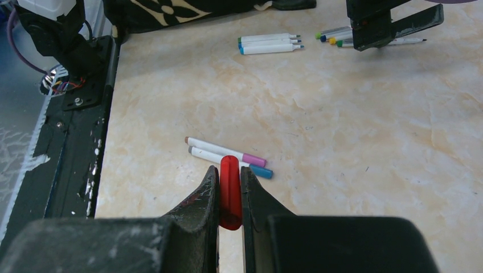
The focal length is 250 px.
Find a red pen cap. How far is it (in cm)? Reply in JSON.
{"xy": [230, 196], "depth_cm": 11.9}
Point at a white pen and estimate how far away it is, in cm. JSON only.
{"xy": [287, 48], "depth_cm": 42.4}
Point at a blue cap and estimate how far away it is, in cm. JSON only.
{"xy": [263, 173], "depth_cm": 31.3}
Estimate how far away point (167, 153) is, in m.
0.361
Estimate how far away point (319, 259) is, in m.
0.031
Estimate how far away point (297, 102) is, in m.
0.371
